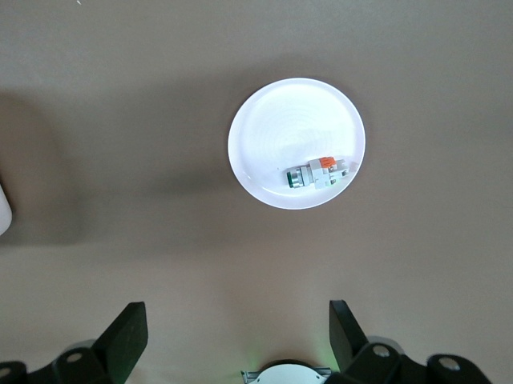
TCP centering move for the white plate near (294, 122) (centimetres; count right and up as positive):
6.1, 12.5
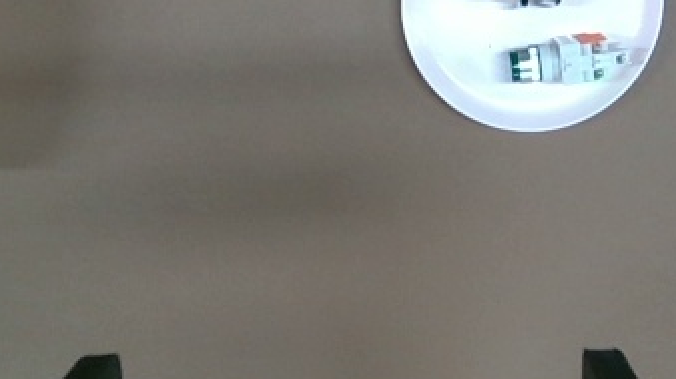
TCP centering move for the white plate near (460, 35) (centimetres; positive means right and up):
5.6, 4.8
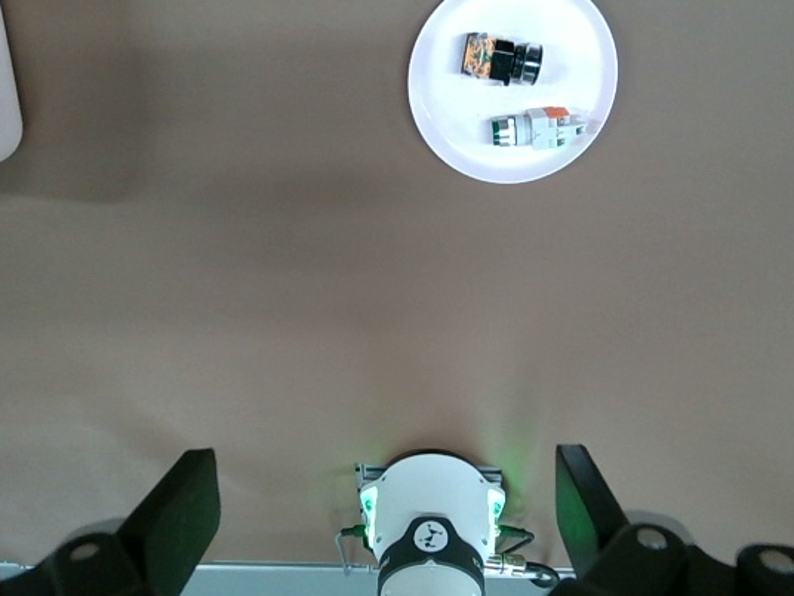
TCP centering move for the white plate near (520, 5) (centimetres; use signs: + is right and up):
9.6, 22.7
